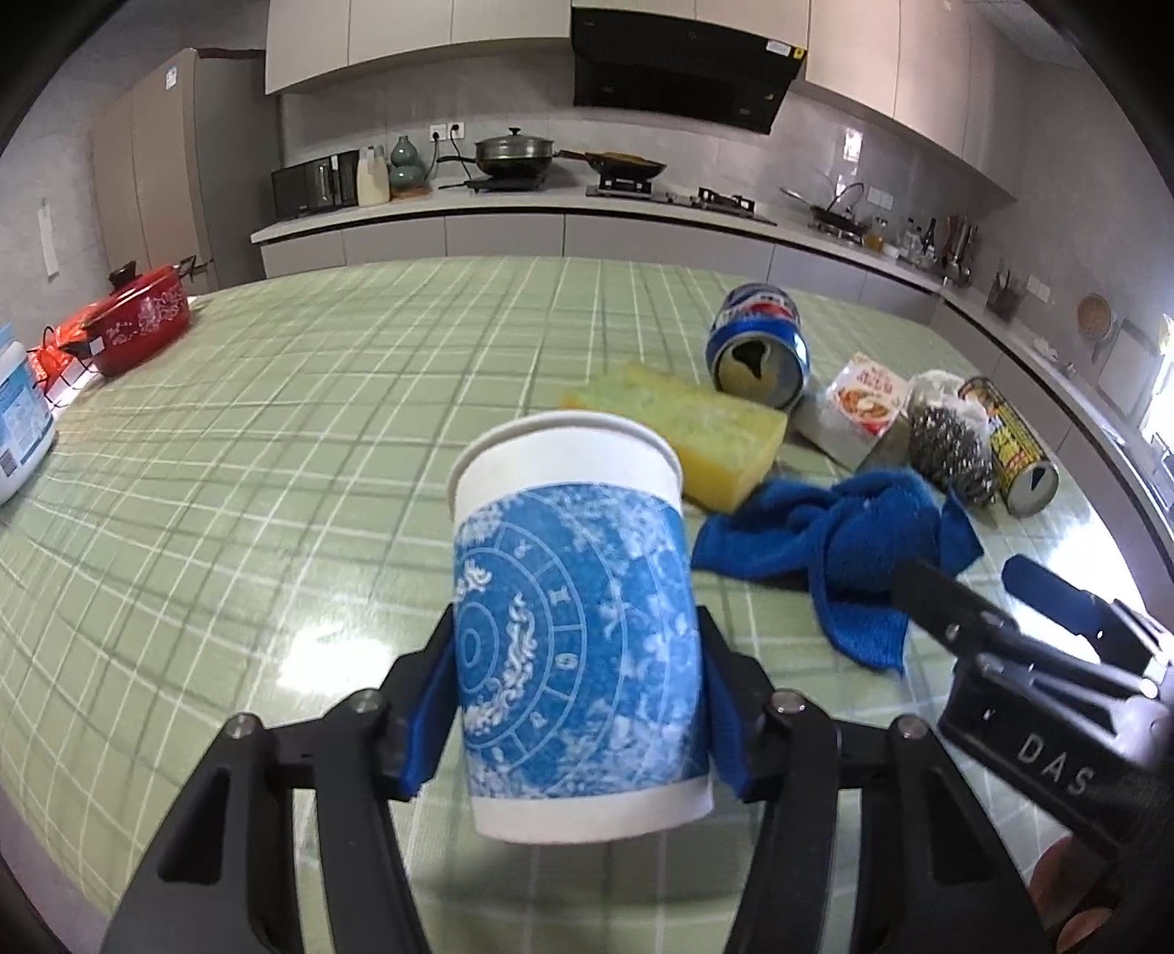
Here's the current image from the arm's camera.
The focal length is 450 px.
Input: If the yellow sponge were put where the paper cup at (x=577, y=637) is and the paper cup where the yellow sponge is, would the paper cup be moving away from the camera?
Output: Yes.
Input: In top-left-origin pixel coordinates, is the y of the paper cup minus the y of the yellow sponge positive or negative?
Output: Positive.
